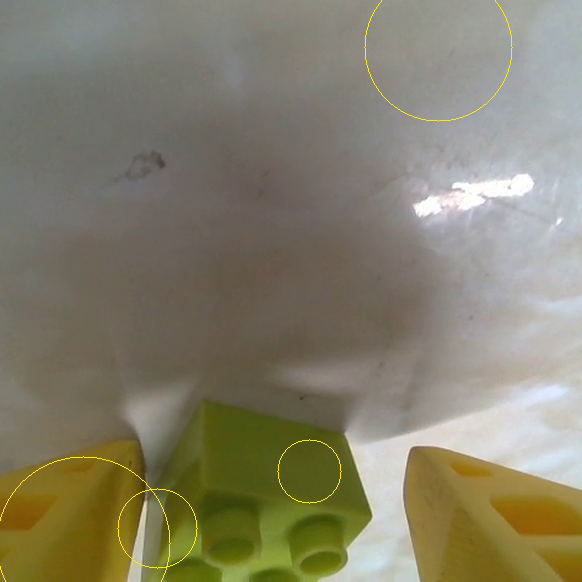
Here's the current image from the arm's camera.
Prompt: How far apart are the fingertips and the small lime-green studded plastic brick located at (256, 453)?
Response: 1.2 centimeters

